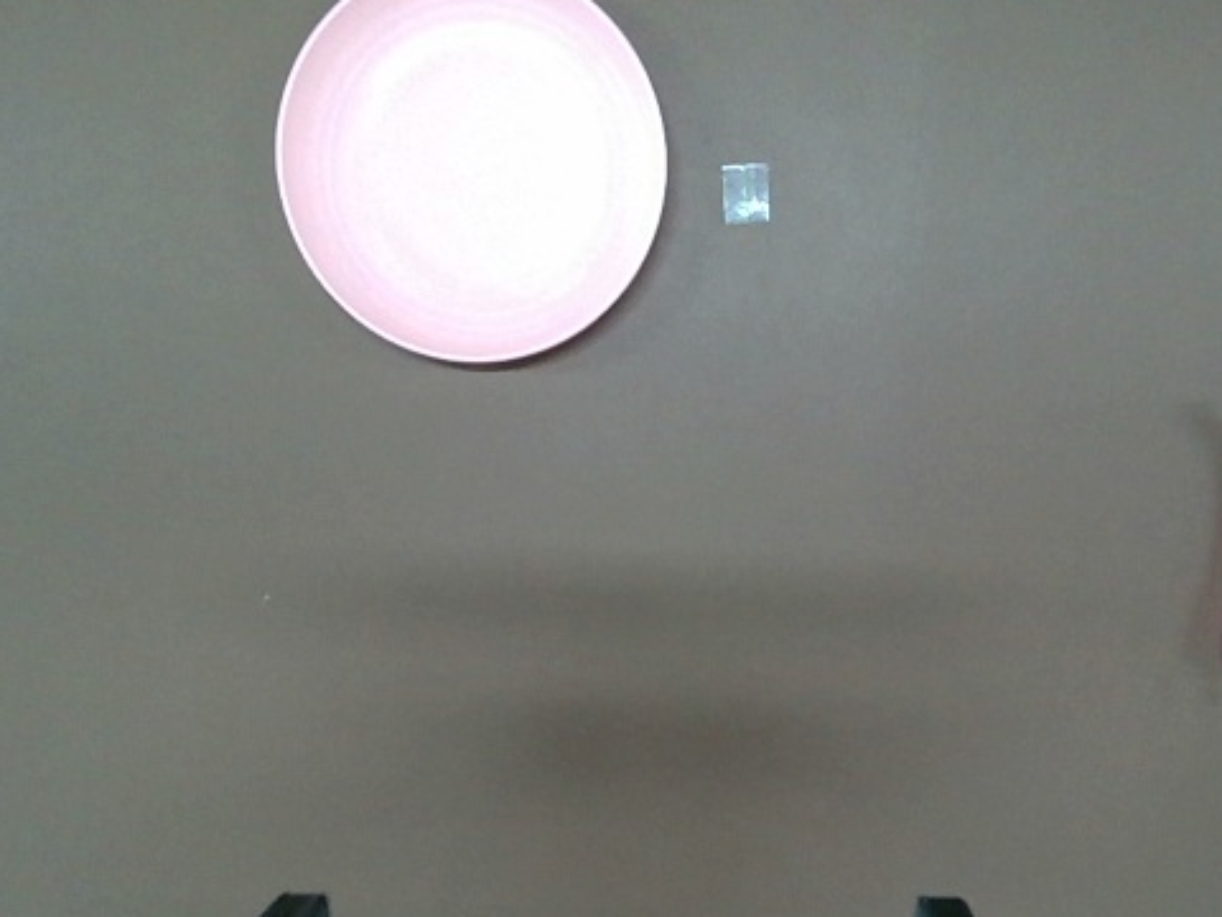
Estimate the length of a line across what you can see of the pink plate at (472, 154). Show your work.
Actual size ~ 19.7 cm
Edge pixels: (278, 159), (665, 159)
Size in pixels = 665 - 278 = 387 px
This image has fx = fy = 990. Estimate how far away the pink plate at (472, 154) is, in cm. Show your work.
Depth = focal length * actual size / size in pixels = 990 * 19.7 / 387 = 50.4 cm
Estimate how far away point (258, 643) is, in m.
0.561
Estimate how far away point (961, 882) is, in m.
0.584
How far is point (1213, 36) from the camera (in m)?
0.503
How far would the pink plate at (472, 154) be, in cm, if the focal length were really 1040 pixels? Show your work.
Depth = focal length * actual size / size in pixels = 1040 * 19.7 / 387 = 52.9 cm
